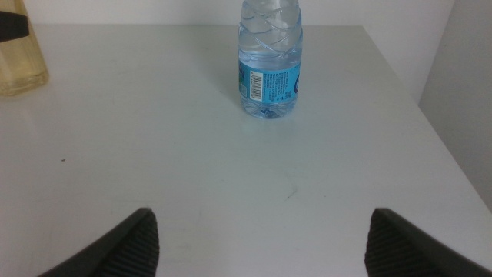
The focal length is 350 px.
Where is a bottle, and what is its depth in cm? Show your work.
Pixel: (270, 26)
Opposite edges: (239, 59), (300, 59)
Apparent size = 300 - 239 = 61 px
True size ~ 6.0 cm
Distance from the camera = focal length * true size / apparent size = 350 * 6.0 / 61 = 34.4 cm
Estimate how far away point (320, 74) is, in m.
0.451
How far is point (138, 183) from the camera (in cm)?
29.8
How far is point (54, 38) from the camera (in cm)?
54.7
